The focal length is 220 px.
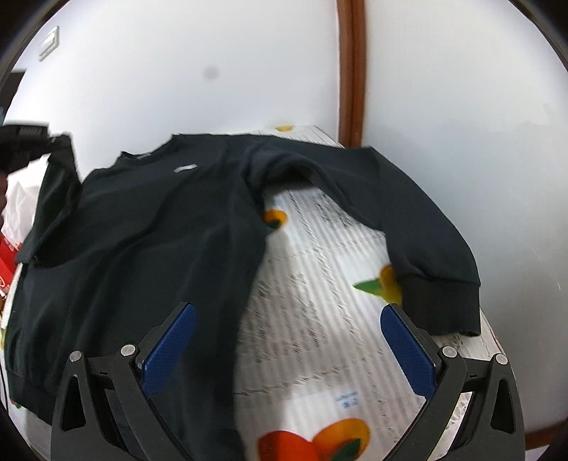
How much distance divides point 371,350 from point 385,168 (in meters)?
0.237

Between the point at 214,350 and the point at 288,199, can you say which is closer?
the point at 214,350

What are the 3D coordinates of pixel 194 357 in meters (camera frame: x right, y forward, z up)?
(-0.067, 0.133, -0.086)

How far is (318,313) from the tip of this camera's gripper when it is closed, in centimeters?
6.5

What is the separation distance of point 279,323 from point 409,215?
0.192 meters

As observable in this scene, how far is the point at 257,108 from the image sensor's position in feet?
1.577

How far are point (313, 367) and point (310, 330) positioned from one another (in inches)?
1.30

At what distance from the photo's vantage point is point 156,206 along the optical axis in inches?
11.01

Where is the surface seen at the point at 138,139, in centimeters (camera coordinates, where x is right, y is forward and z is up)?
(-39.9, 44.5, 27.2)

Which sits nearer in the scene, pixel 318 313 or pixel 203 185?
pixel 318 313

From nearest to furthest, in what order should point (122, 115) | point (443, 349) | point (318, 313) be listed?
1. point (443, 349)
2. point (318, 313)
3. point (122, 115)

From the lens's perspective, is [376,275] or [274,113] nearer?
[376,275]

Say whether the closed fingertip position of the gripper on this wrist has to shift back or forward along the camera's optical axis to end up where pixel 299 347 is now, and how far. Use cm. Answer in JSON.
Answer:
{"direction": "forward", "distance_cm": 3.2}

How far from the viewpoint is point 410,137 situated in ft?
1.167

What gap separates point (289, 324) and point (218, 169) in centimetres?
27.0

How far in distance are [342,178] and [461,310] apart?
216mm

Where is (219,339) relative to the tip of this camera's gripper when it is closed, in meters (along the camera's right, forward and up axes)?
(-0.050, 0.016, -0.037)

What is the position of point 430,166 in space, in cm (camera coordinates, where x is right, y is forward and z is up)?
(26.7, 32.8, 13.8)

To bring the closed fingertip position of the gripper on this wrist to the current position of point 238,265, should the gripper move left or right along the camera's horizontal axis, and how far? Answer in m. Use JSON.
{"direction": "left", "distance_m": 0.042}

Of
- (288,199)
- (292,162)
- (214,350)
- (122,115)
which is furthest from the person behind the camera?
(122,115)

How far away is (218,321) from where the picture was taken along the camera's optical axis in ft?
0.501

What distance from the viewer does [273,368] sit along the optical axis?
15.1cm

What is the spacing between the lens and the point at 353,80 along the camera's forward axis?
1.390ft

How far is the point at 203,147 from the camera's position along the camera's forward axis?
0.435 metres

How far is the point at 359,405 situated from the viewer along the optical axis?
12.2 cm

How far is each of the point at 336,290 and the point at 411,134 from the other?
362 millimetres

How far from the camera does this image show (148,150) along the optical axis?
18.68 inches
